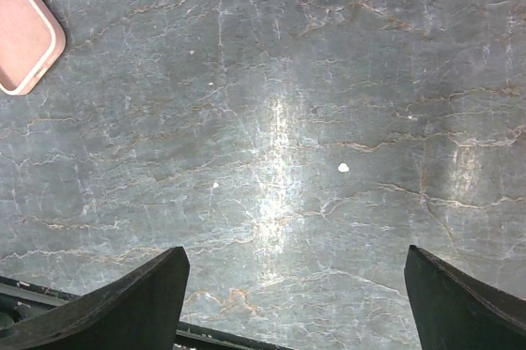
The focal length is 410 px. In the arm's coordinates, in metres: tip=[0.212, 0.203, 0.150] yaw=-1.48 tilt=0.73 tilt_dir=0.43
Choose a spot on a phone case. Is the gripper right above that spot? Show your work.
Phone case: at (5, 23)
Spot straight below the gripper: (353, 194)
Gap right in the picture ≈ -0.282 m
Gap up in the picture ≈ 0.129 m
Picture right, in the arm's axes = (cos(yaw), sin(yaw)) = (cos(-1.48), sin(-1.48)) = (0.091, -0.996)
Picture up, in the arm's axes = (-sin(yaw), cos(yaw)) = (0.996, 0.091)
Move = gap right × picture right + gap up × picture up = -0.282 × (0.091, -0.996) + 0.129 × (0.996, 0.091) = (0.103, 0.293) m
Goal = tip + move = (0.212, 0.203) + (0.103, 0.293) = (0.315, 0.496) m
Distance to move = √(0.103² + 0.293²) = 0.311 m
Lined up (within 0.02 m)? 0.311 ≥ 0.02, so no
